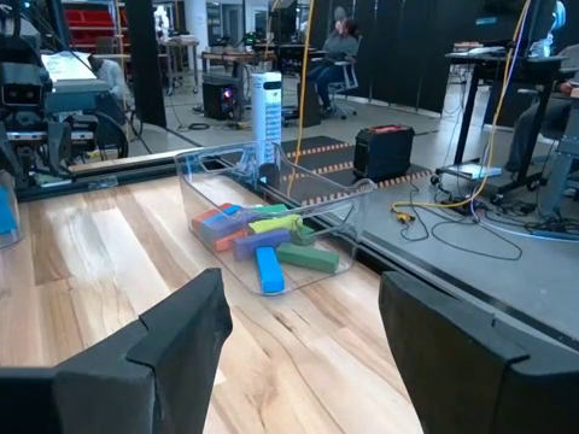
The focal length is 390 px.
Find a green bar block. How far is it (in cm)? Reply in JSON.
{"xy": [311, 258], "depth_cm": 48.1}
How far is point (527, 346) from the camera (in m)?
0.064
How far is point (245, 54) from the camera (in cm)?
518.4
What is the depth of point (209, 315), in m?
0.088
